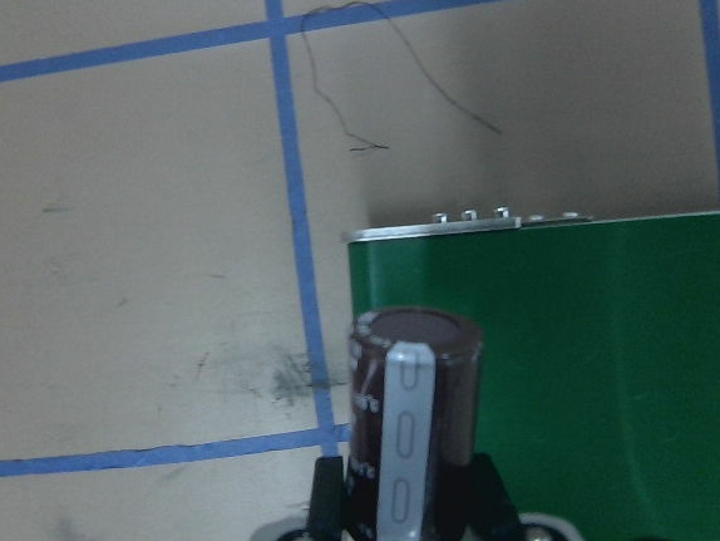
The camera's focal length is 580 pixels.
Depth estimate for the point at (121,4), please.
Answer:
Estimated at 34.7 cm.
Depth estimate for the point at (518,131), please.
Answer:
Estimated at 33.5 cm.
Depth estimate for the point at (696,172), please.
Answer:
Estimated at 32.9 cm.
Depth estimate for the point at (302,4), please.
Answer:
Estimated at 34.0 cm.
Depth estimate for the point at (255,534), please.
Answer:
Estimated at 35.0 cm.
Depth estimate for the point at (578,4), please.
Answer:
Estimated at 33.0 cm.
